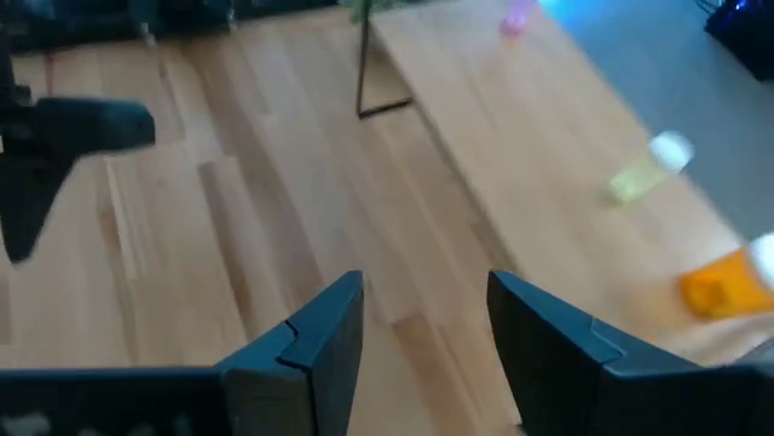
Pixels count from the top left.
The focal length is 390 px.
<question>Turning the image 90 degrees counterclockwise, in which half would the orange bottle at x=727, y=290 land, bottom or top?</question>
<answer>top</answer>
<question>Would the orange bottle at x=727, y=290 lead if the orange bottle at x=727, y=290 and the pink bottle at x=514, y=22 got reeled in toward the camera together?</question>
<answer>yes</answer>
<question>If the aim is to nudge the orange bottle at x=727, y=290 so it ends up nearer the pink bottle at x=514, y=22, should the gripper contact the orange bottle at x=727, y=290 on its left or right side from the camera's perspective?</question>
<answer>right</answer>
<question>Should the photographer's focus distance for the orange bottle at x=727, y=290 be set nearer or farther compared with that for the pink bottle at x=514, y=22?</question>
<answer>nearer</answer>
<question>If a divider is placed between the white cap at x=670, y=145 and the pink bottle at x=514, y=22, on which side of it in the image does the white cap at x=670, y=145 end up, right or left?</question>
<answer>right</answer>
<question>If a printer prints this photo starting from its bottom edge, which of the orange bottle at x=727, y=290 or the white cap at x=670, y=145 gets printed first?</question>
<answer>the orange bottle</answer>
